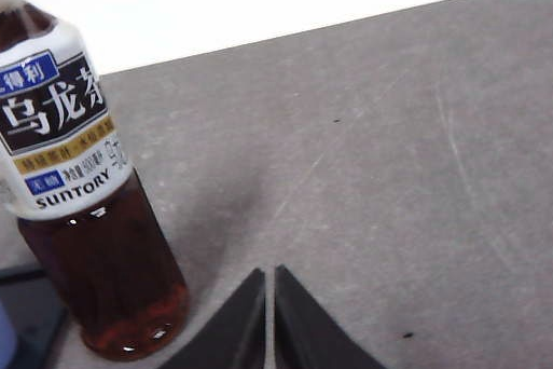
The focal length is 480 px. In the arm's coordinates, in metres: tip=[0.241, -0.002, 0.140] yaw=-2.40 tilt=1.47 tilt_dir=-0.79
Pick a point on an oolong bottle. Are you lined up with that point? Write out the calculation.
Oolong bottle: pixel (65, 158)
Where the gripper would land if it went straight down: below the image
Gap right in the image ≈ -0.085 m
Gap up in the image ≈ 0.088 m
Image right, in the arm's axes = (cos(yaw), sin(yaw)) = (cos(-2.40), sin(-2.40)) = (-0.737, -0.675)
Image up, in the arm's axes = (-sin(yaw), cos(yaw)) = (0.675, -0.737)
Move = gap right · image right + gap up · image up = -0.085 · (-0.737, -0.675) + 0.088 · (0.675, -0.737) = (0.122, -0.007) m
New position = tip + move = (0.241, -0.002) + (0.122, -0.007) = (0.363, -0.009) m
Length of the move = √(0.122² + (-0.007)²) = 0.122 m
Lined up (within 0.02 m)? 0.122 ≥ 0.02, so no
